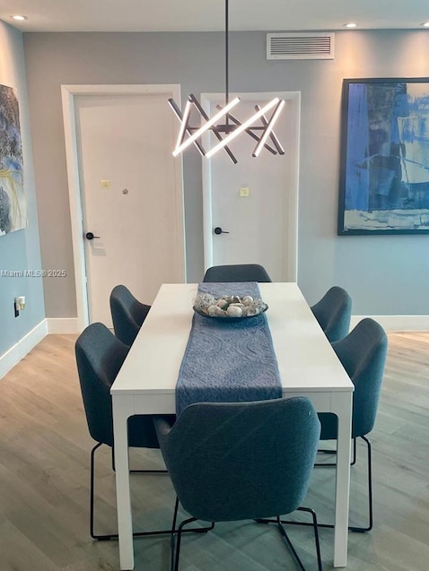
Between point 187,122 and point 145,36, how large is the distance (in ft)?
7.95

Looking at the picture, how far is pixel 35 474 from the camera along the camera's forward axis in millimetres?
2757

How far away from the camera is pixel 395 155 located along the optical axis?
14.4 feet

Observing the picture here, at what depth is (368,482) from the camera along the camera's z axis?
250 cm

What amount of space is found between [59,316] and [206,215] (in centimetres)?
161

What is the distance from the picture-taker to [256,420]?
1.59m

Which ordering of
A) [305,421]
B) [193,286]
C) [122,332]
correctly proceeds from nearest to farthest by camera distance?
[305,421] → [122,332] → [193,286]

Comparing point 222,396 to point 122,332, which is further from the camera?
point 122,332

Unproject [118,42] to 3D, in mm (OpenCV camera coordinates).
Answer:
(-768, -1959, 4325)

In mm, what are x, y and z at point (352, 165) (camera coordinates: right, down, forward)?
(1153, -1007, 4440)

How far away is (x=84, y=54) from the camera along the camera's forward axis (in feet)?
14.3

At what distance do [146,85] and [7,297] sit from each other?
200cm

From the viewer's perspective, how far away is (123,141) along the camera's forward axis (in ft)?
15.0

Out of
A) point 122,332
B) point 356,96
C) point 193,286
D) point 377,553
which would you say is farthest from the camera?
point 356,96

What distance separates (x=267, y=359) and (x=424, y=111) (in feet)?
10.5

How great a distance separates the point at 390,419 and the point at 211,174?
8.13ft

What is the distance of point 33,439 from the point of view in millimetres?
3107

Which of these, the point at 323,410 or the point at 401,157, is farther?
the point at 401,157

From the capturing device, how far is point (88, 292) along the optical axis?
15.9ft

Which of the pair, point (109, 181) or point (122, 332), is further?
point (109, 181)

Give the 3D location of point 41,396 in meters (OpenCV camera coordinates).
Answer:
(-1.15, 0.74, 3.66)

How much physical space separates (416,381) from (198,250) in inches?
80.9

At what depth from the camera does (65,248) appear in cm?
470
